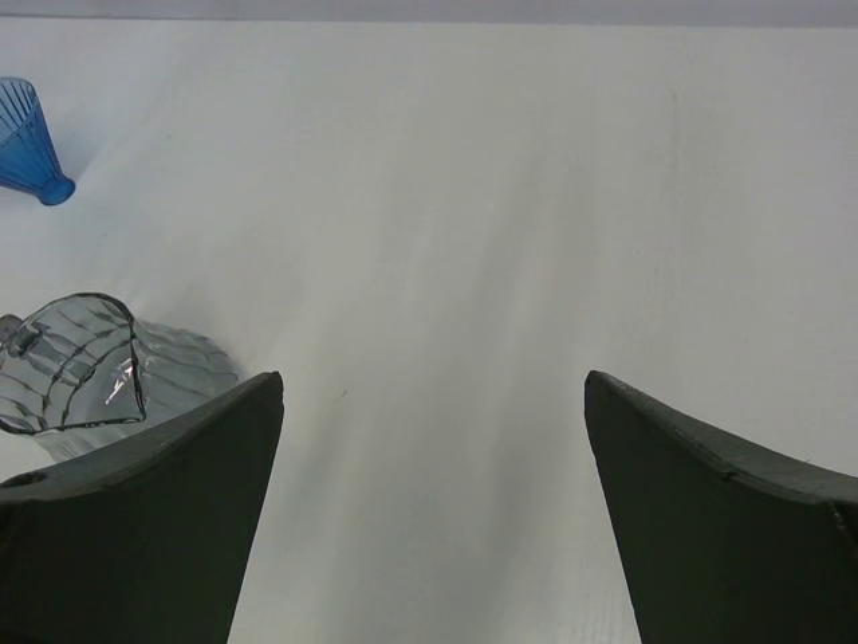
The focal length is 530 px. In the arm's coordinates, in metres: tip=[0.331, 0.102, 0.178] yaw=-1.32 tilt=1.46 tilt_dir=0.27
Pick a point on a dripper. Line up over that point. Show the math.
Dripper: pixel (27, 141)
Spot straight below the gripper: (474, 513)
Offset right in the image ≈ -0.324 m
Offset up in the image ≈ 0.266 m
Image right, in the arm's axes = (cos(yaw), sin(yaw)) = (cos(-1.32), sin(-1.32)) = (0.248, -0.969)
Image up, in the arm's axes = (-sin(yaw), cos(yaw)) = (0.969, 0.248)
Move = offset right × image right + offset up × image up = -0.324 × (0.248, -0.969) + 0.266 × (0.969, 0.248) = (0.177, 0.380) m
New position = tip + move = (0.331, 0.102) + (0.177, 0.380) = (0.508, 0.482) m
Length of the move = √(0.177² + 0.380²) = 0.419 m
Lined up before the move (within 0.02 m)? 0.419 ≥ 0.02, so no
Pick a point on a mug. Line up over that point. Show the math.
Mug: pixel (94, 368)
Spot straight below the gripper: (474, 513)
Offset right in the image ≈ -0.226 m
Offset up in the image ≈ 0.083 m
Image right, in the arm's axes = (cos(yaw), sin(yaw)) = (cos(-1.32), sin(-1.32)) = (0.248, -0.969)
Image up, in the arm's axes = (-sin(yaw), cos(yaw)) = (0.969, 0.248)
Move = offset right × image right + offset up × image up = -0.226 × (0.248, -0.969) + 0.083 × (0.969, 0.248) = (0.024, 0.240) m
New position = tip + move = (0.331, 0.102) + (0.024, 0.240) = (0.355, 0.342) m
Length of the move = √(0.024² + 0.240²) = 0.241 m
Lined up before the move (within 0.02 m)? 0.241 ≥ 0.02, so no
